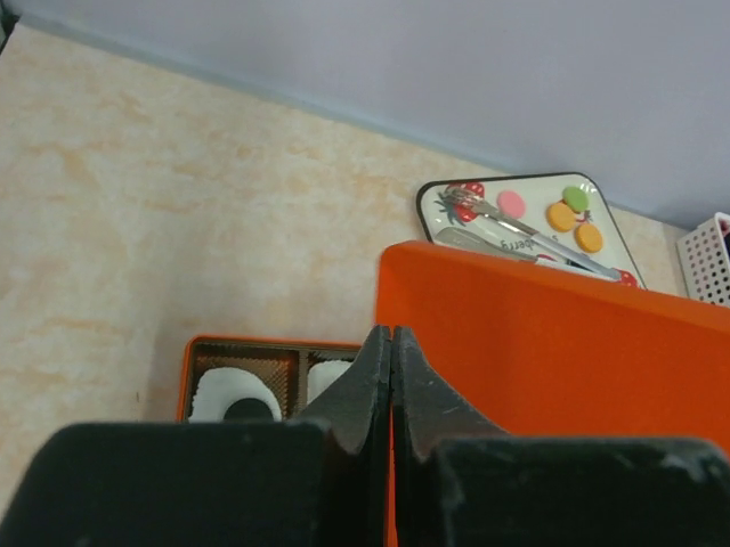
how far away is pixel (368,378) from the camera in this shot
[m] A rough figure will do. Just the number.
0.10
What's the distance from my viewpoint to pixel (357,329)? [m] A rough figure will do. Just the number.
0.56
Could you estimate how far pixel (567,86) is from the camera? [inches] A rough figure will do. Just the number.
24
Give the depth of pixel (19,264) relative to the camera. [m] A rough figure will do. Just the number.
0.47
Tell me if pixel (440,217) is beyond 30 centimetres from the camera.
Yes
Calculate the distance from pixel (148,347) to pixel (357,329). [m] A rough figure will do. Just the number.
0.21
